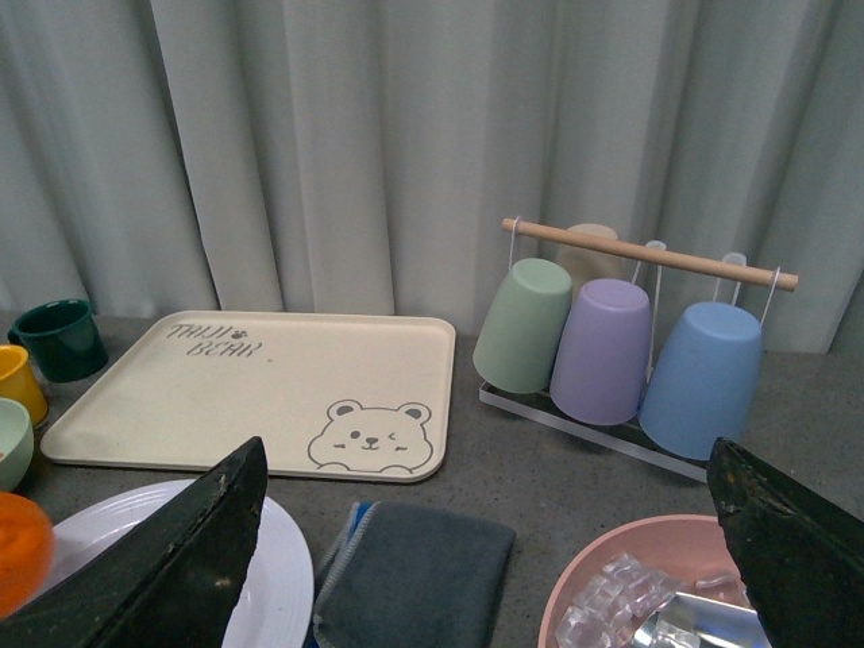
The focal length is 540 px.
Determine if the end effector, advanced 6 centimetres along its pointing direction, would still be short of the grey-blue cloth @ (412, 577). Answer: Yes
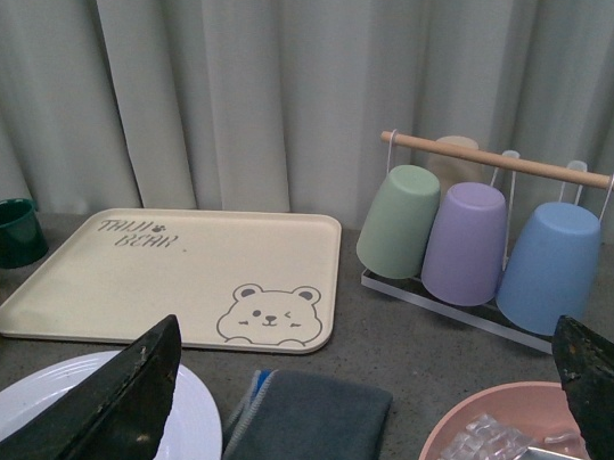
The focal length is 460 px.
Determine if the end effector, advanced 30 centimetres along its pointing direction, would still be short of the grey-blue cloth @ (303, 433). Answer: No
